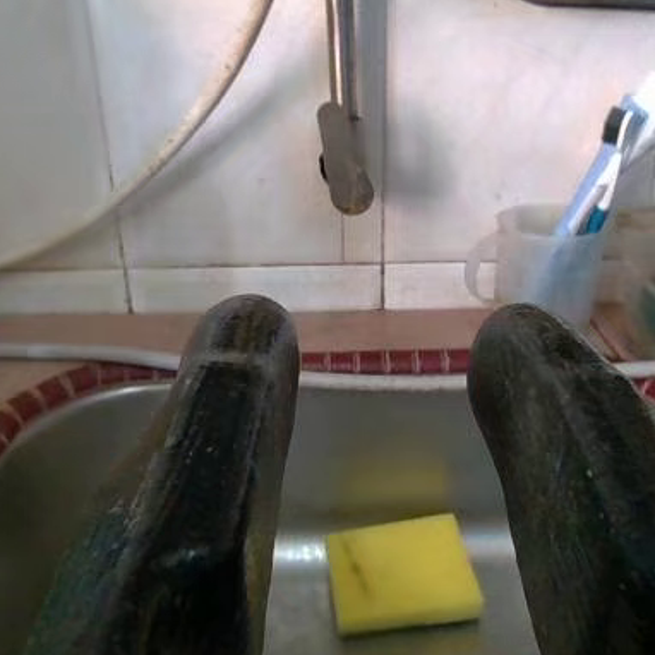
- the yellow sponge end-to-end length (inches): 3.7
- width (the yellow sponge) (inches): 2.6
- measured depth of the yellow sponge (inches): 17.7
